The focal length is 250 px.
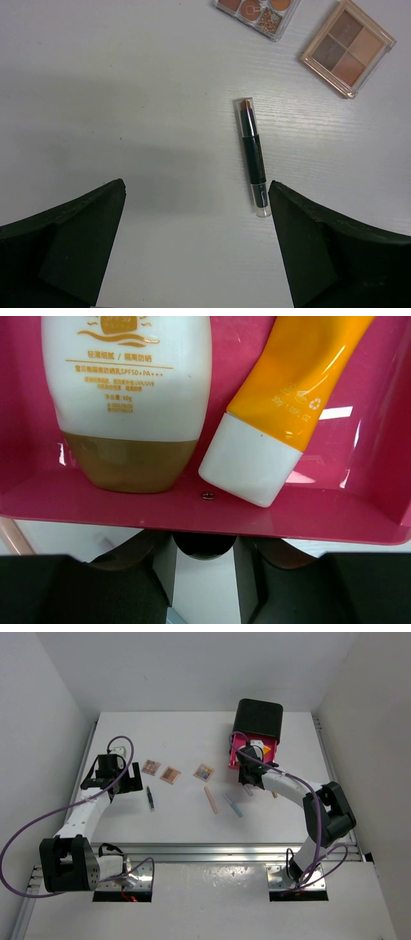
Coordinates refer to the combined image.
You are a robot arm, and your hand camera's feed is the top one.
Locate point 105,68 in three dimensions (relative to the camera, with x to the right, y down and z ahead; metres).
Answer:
(-0.096, -0.081, 0.236)

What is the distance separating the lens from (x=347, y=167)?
0.268 m

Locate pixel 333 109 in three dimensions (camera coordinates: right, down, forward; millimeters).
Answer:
(129, -46, 256)

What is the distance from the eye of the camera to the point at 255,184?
252mm

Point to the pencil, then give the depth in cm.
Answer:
[251,155], 24.7 cm

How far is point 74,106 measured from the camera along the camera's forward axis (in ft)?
0.787

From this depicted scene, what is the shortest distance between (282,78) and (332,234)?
0.203 metres

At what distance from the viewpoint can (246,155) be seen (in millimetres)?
250

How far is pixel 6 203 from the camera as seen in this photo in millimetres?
251

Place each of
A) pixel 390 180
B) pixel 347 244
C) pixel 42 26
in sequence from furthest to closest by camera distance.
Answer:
pixel 390 180
pixel 42 26
pixel 347 244

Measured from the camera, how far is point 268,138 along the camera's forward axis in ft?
0.843

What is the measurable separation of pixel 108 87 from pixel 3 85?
96 mm

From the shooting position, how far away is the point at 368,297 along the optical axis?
6.2 cm

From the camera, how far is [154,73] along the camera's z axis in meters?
0.239

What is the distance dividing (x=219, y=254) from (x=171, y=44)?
0.730ft

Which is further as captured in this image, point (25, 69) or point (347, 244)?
point (25, 69)

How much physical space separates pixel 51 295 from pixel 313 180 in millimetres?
248

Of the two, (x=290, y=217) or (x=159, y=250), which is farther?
(x=159, y=250)
